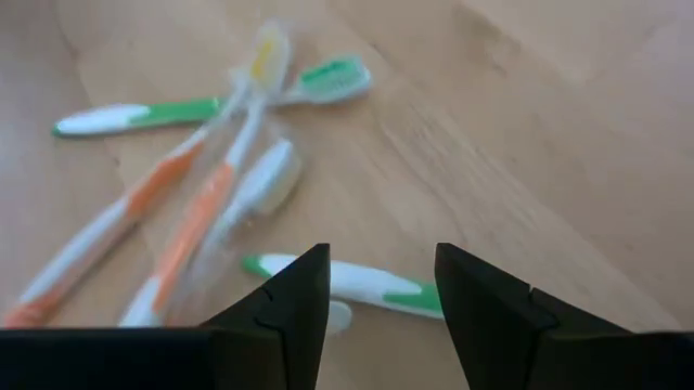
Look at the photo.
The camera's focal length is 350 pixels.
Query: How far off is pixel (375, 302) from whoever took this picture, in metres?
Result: 0.124 metres or so.
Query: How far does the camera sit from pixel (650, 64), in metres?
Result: Around 0.137 metres.
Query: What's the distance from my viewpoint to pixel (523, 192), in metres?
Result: Depth: 0.130 metres.
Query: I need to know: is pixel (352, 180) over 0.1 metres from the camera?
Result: yes
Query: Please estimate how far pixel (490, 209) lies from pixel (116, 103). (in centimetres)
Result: Estimated: 20.7 centimetres.
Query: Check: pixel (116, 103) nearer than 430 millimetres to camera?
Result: yes
